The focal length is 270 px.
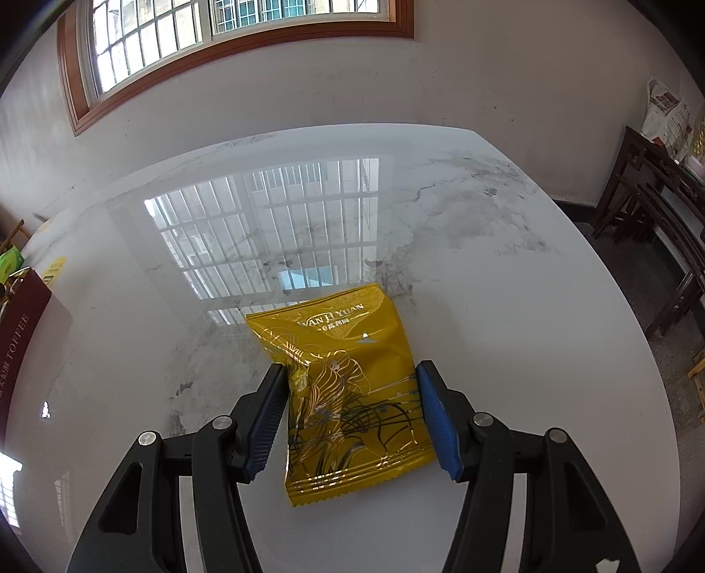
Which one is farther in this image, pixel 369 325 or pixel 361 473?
pixel 369 325

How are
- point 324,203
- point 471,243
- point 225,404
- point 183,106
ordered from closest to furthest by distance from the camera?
point 225,404 < point 471,243 < point 324,203 < point 183,106

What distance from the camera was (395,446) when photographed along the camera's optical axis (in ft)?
0.306

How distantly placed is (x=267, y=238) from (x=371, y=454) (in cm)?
16.7

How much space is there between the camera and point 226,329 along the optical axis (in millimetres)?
147

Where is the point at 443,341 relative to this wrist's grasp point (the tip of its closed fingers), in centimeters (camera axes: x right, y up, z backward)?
(4.8, 1.4, -0.8)

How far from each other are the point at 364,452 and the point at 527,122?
1392mm

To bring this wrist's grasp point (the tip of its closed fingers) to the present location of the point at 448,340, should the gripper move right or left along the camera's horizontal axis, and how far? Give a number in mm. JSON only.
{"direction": "right", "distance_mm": 51}

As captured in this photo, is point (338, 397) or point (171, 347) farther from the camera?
point (171, 347)

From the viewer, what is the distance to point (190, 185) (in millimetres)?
287

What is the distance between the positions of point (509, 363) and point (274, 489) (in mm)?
132

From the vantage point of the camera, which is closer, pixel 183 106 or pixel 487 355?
pixel 487 355

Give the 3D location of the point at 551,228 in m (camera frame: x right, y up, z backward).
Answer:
(0.194, 0.069, -0.203)

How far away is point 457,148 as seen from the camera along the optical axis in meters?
0.320

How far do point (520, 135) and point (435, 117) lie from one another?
1.453 feet

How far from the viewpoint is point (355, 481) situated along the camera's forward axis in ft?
0.278

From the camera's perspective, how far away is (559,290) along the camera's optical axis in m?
0.155

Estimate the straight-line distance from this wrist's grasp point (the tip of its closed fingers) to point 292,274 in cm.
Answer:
7.8

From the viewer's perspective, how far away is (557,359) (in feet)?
0.404

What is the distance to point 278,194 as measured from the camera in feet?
0.792

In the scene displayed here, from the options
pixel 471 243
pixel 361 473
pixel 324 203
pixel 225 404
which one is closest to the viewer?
pixel 361 473

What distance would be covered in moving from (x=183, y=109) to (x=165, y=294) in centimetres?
104.3

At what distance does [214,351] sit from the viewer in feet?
0.451

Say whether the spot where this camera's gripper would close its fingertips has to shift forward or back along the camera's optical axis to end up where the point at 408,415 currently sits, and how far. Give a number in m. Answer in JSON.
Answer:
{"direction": "back", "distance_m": 0.030}

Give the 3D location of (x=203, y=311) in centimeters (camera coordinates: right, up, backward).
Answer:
(-9.4, -0.7, -15.6)

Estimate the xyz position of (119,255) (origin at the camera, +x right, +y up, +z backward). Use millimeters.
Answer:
(-245, 47, -207)

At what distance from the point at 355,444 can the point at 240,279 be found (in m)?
0.129
